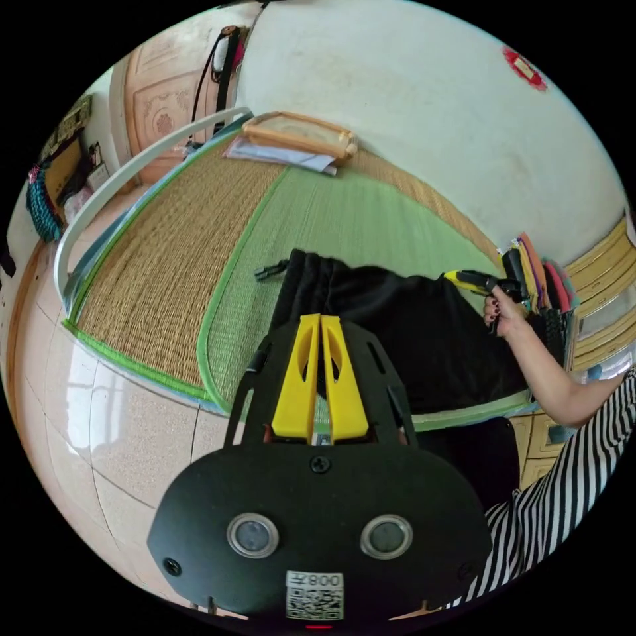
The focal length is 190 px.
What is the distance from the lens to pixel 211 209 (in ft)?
0.72

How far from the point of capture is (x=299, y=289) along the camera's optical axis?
20.2 cm

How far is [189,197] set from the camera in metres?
0.21

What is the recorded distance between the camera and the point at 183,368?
15.5 centimetres

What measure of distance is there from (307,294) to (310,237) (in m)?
0.11

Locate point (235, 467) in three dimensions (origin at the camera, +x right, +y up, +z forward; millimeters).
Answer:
(-26, -44, 44)

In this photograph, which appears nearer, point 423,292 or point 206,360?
point 206,360

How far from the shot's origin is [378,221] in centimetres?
32.3

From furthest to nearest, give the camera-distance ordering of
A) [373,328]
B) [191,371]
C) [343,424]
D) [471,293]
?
[471,293], [373,328], [191,371], [343,424]

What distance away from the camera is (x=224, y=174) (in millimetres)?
250

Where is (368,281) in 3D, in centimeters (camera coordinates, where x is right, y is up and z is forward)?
(6.4, 5.7, 24.1)

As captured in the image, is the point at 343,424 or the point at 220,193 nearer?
the point at 343,424

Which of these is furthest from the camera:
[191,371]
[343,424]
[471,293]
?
[471,293]

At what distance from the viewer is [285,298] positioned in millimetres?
196

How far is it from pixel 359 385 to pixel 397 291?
210 millimetres

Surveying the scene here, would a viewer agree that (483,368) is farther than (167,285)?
Yes

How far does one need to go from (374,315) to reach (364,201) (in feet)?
0.89

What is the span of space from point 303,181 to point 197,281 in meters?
0.28

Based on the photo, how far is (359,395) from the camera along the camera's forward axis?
0.238 ft

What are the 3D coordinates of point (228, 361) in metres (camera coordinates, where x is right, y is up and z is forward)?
(-0.090, -0.036, 0.171)

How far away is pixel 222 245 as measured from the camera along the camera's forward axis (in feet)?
0.69

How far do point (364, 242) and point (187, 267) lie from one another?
266 millimetres

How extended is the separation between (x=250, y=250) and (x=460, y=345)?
0.37 m
